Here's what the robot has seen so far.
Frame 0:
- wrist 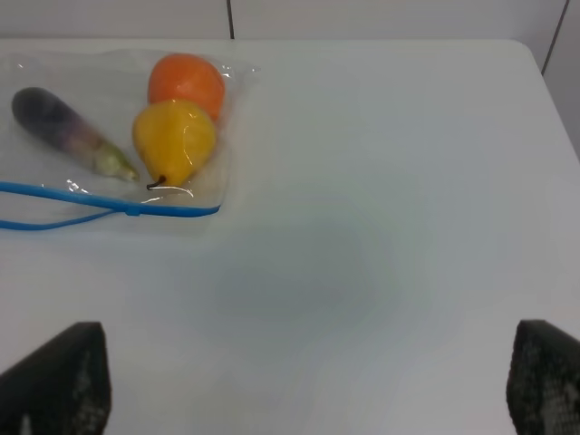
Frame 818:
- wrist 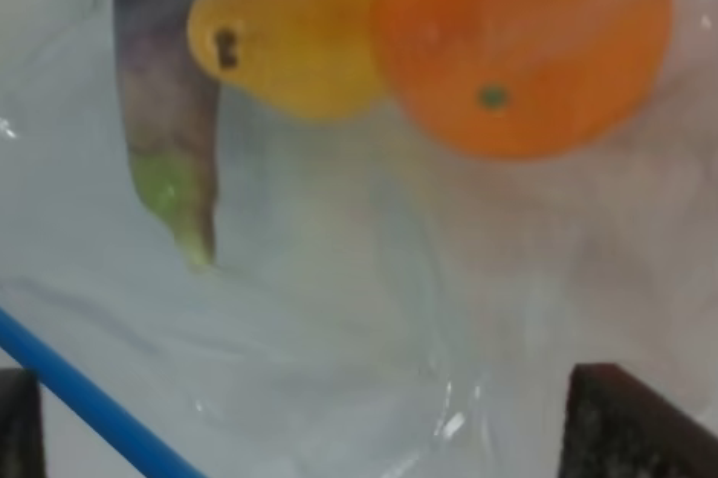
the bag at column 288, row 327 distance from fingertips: 21.0 centimetres.
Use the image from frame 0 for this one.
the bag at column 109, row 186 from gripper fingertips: 44.2 centimetres.
